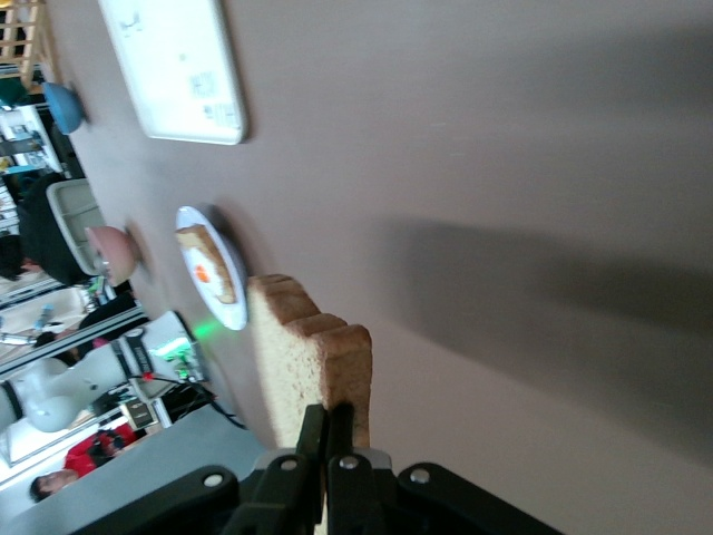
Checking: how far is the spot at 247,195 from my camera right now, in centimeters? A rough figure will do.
57
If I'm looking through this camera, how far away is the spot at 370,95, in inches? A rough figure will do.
13
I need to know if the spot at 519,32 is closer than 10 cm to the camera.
no
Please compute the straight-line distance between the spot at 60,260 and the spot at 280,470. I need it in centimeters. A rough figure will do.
258
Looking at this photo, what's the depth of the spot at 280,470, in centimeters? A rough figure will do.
11
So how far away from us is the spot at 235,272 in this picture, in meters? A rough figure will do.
0.64
